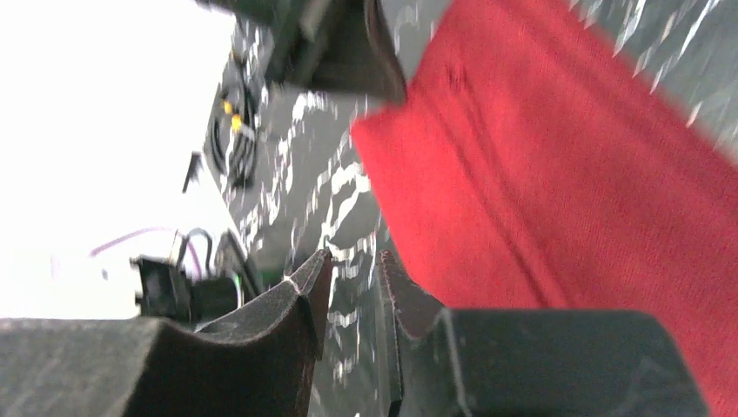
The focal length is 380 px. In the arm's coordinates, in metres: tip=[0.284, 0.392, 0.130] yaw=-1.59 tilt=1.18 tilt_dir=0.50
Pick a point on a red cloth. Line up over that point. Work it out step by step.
Red cloth: at (557, 197)
Spot straight below the gripper: (495, 249)
Error right in the picture ≈ 0.034 m
Error up in the picture ≈ 0.028 m
Picture right, in the arm's axes = (cos(yaw), sin(yaw)) = (cos(-1.59), sin(-1.59)) = (-0.019, -1.000)
Picture up, in the arm's axes = (-sin(yaw), cos(yaw)) = (1.000, -0.019)
Move = error right × picture right + error up × picture up = 0.034 × (-0.019, -1.000) + 0.028 × (1.000, -0.019) = (0.027, -0.035) m
Target = tip + move = (0.284, 0.392) + (0.027, -0.035) = (0.311, 0.357) m
Distance to move = √(0.027² + (-0.035)²) = 0.044 m
Already lined up (within 0.02 m)? 0.044 ≥ 0.02, so no
